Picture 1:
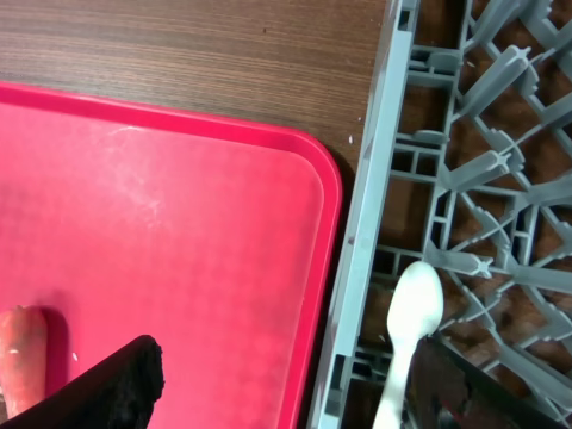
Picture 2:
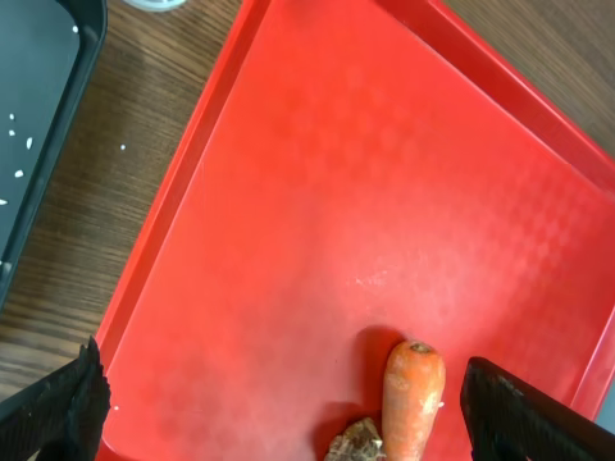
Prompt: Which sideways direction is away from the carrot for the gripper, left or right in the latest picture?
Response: left

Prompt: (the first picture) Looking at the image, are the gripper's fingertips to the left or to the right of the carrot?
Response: right

